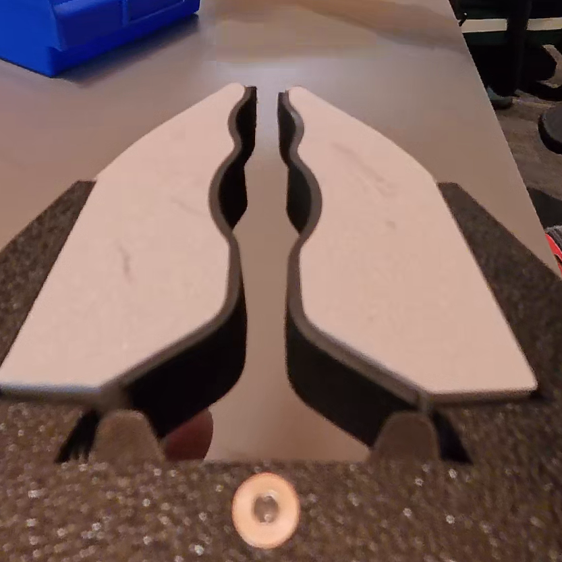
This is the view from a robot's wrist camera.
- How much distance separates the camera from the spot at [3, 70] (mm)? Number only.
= 345
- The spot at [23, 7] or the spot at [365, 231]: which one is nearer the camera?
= spot at [365, 231]
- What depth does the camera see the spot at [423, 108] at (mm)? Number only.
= 381
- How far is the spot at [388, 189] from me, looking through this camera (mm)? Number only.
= 92
